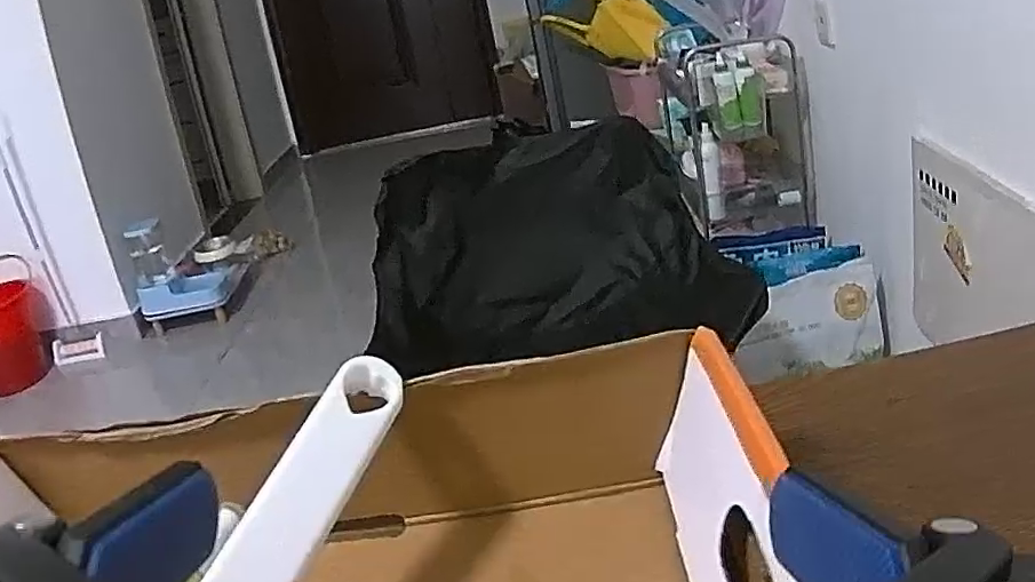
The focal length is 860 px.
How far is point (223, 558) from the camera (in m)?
0.25
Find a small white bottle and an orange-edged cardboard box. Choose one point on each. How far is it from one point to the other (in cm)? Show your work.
Small white bottle: at (707, 140), depth ≈ 175.9 cm
Orange-edged cardboard box: at (548, 532), depth ≈ 33.2 cm
Gap in the image plane ≈ 57.1 cm
Depth gap = 175.9 − 33.2 = 142.7 cm
Straight-line distance = √(gap in the image plane² + depth gap²) = √(57.1² + 142.7²) = 153.7 cm
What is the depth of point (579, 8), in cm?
249.2
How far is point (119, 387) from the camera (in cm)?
233.8
